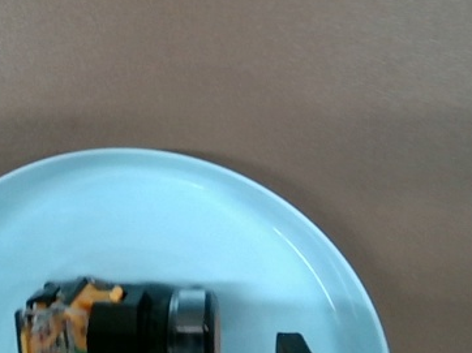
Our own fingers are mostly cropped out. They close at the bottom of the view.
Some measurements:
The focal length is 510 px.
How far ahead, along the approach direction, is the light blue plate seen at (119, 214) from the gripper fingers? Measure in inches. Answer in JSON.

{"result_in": 1.1}

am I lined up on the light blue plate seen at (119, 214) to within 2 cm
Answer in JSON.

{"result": false}

